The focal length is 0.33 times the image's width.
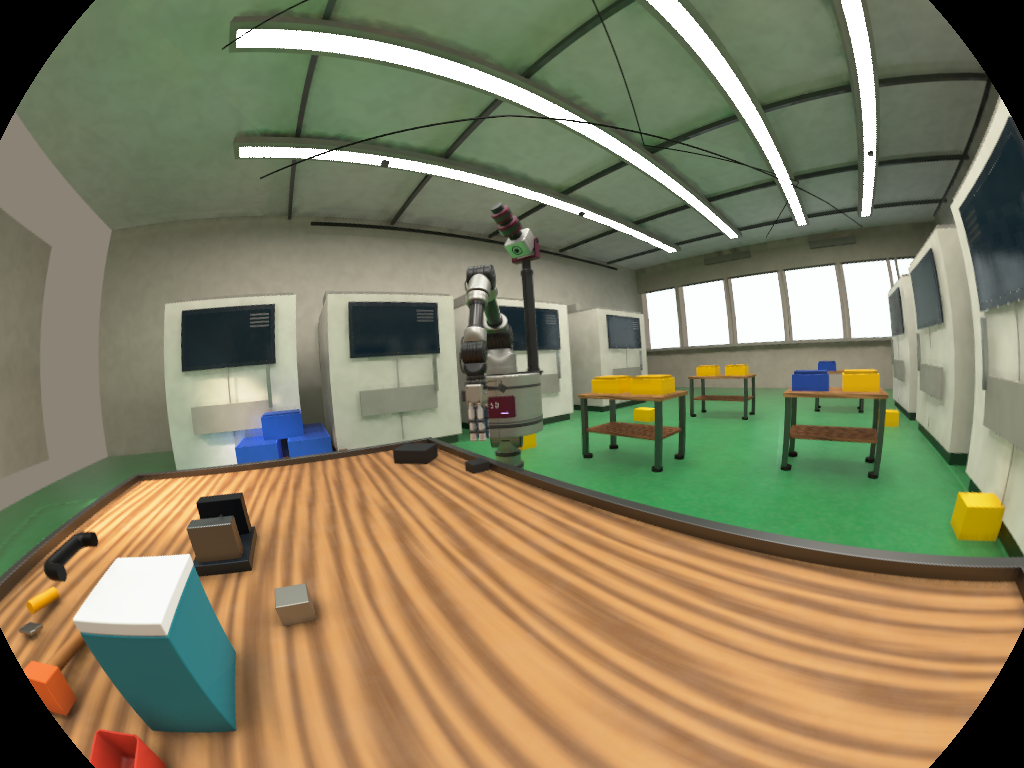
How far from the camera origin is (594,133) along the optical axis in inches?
159.97

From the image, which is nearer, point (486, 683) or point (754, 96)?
point (486, 683)

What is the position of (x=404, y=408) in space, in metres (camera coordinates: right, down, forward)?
(-1.531, 0.349, 4.698)

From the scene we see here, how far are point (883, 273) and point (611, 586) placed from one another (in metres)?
12.34

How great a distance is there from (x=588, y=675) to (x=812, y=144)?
7.57m

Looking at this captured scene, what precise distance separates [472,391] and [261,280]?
23.525 feet

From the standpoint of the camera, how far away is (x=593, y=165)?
540.2 centimetres

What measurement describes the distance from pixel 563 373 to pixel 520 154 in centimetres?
419.9

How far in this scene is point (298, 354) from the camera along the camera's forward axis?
6146 millimetres

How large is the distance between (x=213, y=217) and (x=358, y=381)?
557.4 centimetres

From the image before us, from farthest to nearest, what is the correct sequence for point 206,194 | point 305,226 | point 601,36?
point 305,226, point 206,194, point 601,36

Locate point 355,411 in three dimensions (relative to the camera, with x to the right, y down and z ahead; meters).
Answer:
(-2.140, 0.376, 4.331)

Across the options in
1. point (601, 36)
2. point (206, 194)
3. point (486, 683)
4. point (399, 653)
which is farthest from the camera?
point (206, 194)

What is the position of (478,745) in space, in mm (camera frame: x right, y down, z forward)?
(-28, 306, 171)

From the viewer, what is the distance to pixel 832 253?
21.734 feet

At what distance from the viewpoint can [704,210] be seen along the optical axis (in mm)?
6446

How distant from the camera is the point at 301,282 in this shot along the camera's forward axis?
20.047 feet

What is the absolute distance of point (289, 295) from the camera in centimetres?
374.8

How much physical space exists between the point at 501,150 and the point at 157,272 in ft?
24.29

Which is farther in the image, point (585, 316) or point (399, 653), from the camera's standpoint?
point (585, 316)

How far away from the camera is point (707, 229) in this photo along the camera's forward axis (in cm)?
816.4

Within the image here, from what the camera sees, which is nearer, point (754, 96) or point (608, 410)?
point (754, 96)

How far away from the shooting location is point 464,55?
2524 mm
